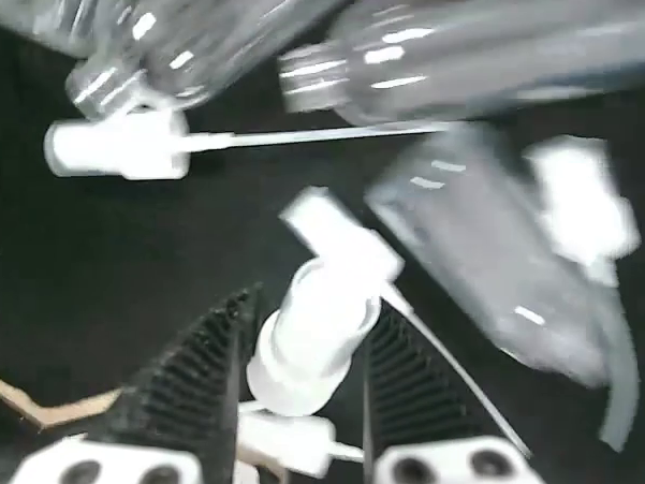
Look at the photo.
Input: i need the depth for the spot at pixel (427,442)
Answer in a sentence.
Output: The spot at pixel (427,442) is at a depth of 8.4 centimetres.
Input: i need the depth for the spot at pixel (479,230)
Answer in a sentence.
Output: The spot at pixel (479,230) is at a depth of 17.9 centimetres.
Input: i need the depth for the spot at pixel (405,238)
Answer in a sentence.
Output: The spot at pixel (405,238) is at a depth of 18.3 centimetres.
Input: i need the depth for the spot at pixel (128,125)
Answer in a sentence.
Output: The spot at pixel (128,125) is at a depth of 16.5 centimetres.
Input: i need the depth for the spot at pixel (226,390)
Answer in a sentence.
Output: The spot at pixel (226,390) is at a depth of 9.9 centimetres.
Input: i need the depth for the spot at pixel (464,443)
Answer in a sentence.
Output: The spot at pixel (464,443) is at a depth of 8.0 centimetres.
